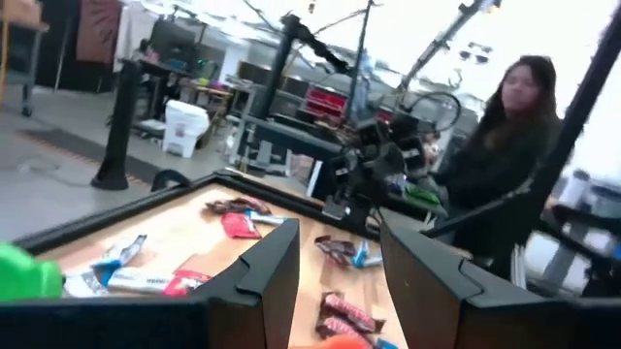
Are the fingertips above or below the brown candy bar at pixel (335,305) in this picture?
above

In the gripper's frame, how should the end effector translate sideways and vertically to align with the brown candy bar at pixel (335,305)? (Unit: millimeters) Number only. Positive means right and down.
18, 243

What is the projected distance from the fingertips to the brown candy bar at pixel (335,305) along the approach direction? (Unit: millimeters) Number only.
233

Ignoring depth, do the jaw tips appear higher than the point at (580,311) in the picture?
yes

